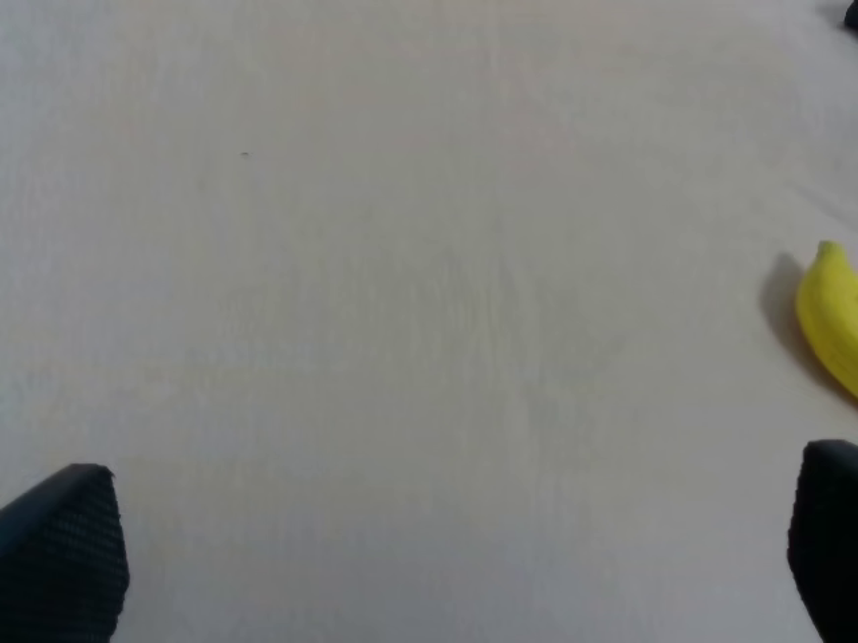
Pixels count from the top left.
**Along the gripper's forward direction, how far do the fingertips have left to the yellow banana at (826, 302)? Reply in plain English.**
Looking down the gripper's axis, the fingertips are behind the yellow banana at (826, 302) by 25.4 cm.

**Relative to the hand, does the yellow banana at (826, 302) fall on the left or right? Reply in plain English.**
The yellow banana at (826, 302) lies to the gripper's right.

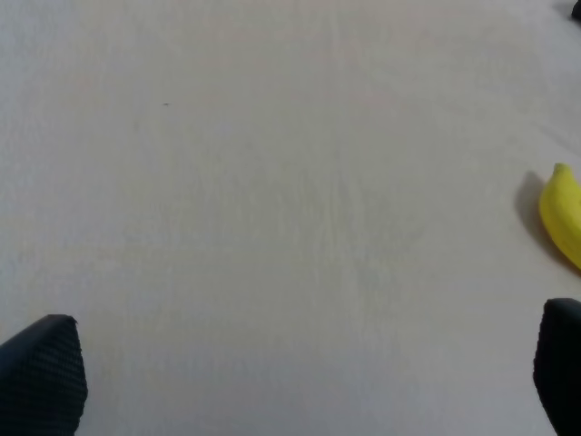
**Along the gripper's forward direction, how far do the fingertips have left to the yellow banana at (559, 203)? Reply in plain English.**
Looking down the gripper's axis, the fingertips are behind the yellow banana at (559, 203) by 25.5 cm.

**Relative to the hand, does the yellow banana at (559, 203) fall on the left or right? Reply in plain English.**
The yellow banana at (559, 203) lies to the gripper's right.

